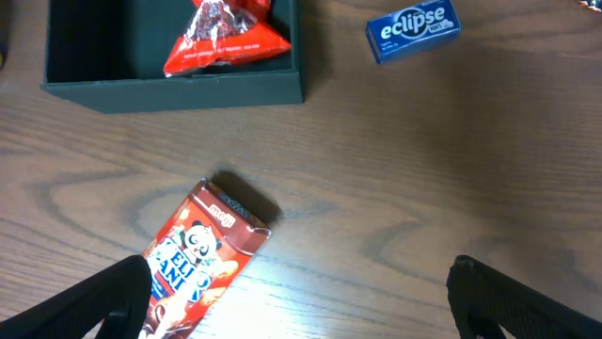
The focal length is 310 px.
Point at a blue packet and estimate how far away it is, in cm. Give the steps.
Location: (419, 27)
Endpoints: (370, 44), (455, 15)
Size in pixels = sqrt((455 - 370)^2 + (44 - 15)^2) = 90 px
Real size: about 7.9 cm
Depth = focal length * real size / size in pixels = 310 * 7.9 / 90 = 27.2 cm
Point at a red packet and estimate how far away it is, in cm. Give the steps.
Location: (212, 235)
Endpoints: (152, 241), (220, 295)
Size in pixels = sqrt((220 - 152)^2 + (295 - 241)^2) = 87 px
Real size: about 7.4 cm
Depth = focal length * real size / size in pixels = 310 * 7.4 / 87 = 26.4 cm
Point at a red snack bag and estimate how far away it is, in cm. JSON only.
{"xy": [227, 38], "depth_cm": 25.2}
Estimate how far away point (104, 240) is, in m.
0.295
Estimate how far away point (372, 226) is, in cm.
28.3
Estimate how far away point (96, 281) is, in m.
0.070
